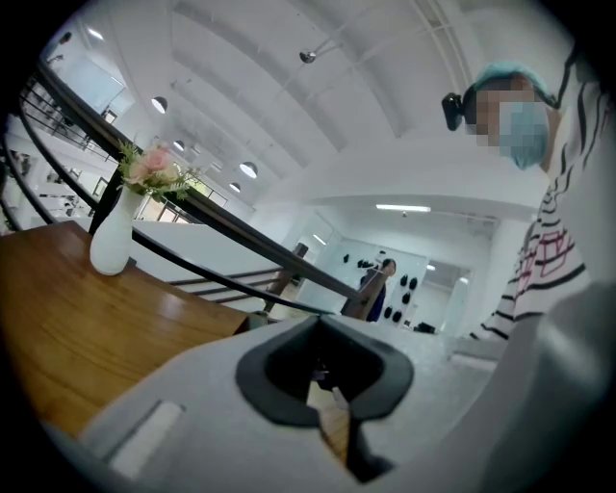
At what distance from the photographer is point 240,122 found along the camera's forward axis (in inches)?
138.70

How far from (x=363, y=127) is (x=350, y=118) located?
34.0 cm

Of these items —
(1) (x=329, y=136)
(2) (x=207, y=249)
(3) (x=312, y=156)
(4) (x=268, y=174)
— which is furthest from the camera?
(4) (x=268, y=174)

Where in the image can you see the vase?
[112,237]

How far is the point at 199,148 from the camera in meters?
4.723

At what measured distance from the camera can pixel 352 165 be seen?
8.815 ft

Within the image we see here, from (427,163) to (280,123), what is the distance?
148.44 inches

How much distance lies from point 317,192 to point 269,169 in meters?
3.711

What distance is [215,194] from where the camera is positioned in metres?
6.069

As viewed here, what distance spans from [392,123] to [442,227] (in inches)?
108.53

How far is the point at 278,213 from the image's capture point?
180.69 inches

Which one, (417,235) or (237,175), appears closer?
(417,235)

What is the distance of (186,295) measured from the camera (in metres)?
0.405

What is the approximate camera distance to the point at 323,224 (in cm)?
475.4

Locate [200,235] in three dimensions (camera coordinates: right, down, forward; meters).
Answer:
(-1.487, -0.134, 1.674)

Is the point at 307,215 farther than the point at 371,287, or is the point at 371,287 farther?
the point at 307,215

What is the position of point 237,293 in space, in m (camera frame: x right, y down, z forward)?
(-1.119, 0.722, 1.993)

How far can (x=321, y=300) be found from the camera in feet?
13.437
